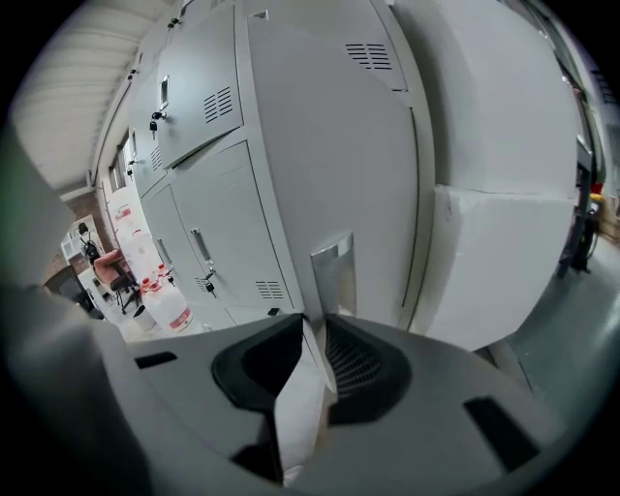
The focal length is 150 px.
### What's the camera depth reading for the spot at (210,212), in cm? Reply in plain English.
The depth is 30.7 cm.

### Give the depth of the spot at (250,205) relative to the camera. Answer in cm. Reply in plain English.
Maybe 28.5 cm.

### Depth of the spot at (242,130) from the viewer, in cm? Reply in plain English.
Estimated at 22.0 cm.

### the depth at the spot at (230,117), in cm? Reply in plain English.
20.8 cm or so.

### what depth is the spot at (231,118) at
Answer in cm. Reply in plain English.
I'd say 20.9 cm.

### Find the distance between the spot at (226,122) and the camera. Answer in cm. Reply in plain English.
Its depth is about 21.3 cm.

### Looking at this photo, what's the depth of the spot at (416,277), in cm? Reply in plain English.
27.4 cm, roughly.

